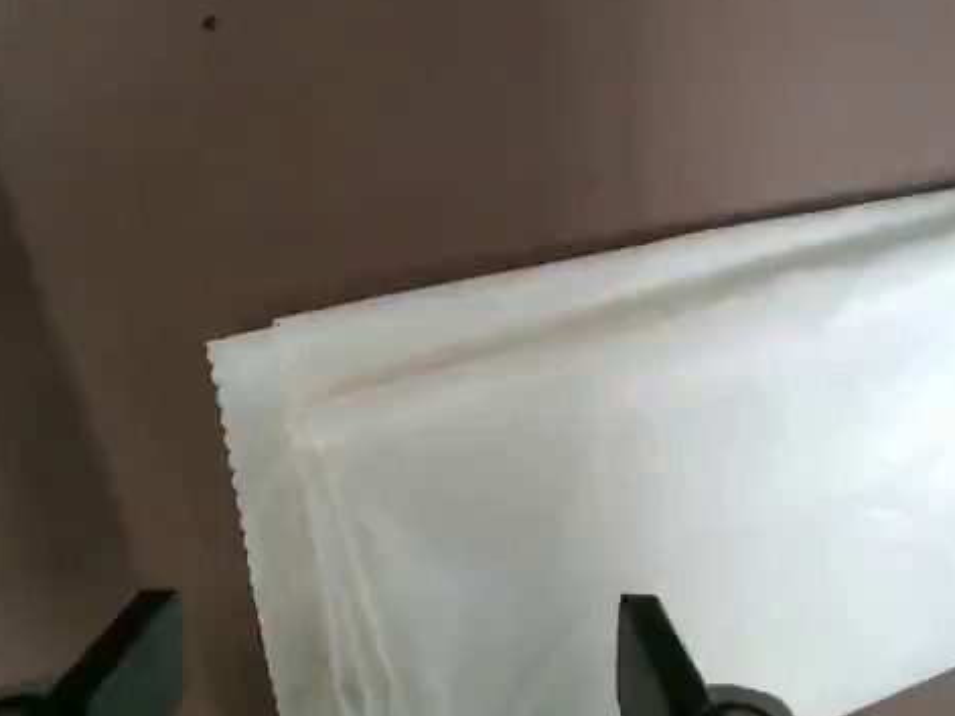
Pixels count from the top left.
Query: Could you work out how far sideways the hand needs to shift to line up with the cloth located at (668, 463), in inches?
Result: right: 3.4
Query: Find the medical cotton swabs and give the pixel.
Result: not in view
